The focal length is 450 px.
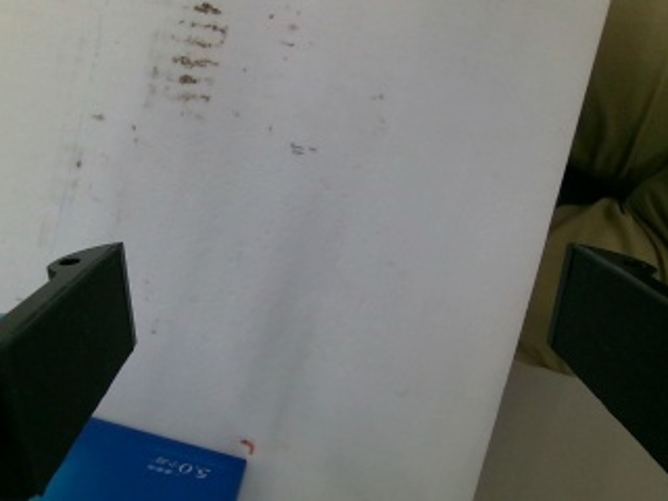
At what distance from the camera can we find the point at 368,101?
280 millimetres

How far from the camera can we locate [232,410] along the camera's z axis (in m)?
0.278

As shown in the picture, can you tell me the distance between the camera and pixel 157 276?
0.274 m

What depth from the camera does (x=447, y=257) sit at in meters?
0.283

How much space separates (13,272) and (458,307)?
27.9cm

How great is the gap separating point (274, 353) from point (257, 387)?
0.077 feet

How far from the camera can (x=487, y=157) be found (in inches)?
11.17

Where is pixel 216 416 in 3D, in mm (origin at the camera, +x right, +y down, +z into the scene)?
(-74, 104, 277)

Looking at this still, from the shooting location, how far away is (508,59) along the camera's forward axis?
0.283m

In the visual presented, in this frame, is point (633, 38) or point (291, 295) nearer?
point (291, 295)

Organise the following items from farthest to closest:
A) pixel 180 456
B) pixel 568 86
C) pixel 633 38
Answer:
pixel 633 38 → pixel 568 86 → pixel 180 456

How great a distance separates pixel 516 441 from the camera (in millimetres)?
781

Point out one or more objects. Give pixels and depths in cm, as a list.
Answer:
- box (151, 470): 24.0 cm

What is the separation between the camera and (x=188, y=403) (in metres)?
0.276

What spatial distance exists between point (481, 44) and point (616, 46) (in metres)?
0.207

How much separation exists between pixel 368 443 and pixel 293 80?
0.229 meters

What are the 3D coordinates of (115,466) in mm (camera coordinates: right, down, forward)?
(-119, 118, 237)
